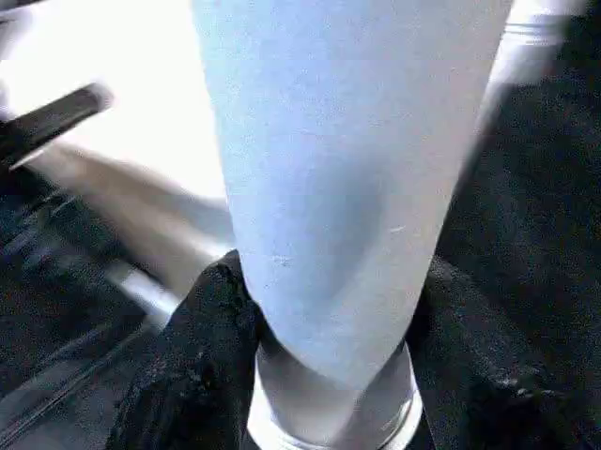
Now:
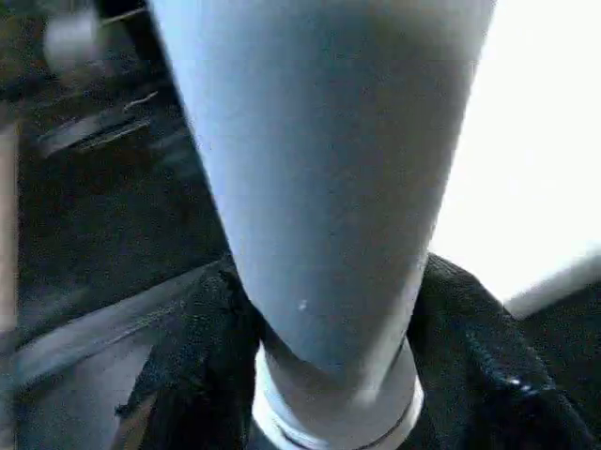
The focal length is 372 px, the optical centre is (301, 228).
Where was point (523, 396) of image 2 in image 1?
on the gripper
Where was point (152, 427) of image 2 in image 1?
on the gripper
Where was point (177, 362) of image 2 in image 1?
on the gripper
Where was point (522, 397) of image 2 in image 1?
on the gripper
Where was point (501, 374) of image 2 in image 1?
on the gripper
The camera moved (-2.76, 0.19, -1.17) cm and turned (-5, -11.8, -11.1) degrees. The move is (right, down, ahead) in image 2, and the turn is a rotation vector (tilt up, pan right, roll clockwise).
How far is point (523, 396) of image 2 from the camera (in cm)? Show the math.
Match in image 1: it moves with the camera, so can't triangulate
Depth by eye ≈ 6.0 cm
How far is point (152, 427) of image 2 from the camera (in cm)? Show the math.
Match in image 1: it moves with the camera, so can't triangulate
Depth by eye ≈ 5.7 cm
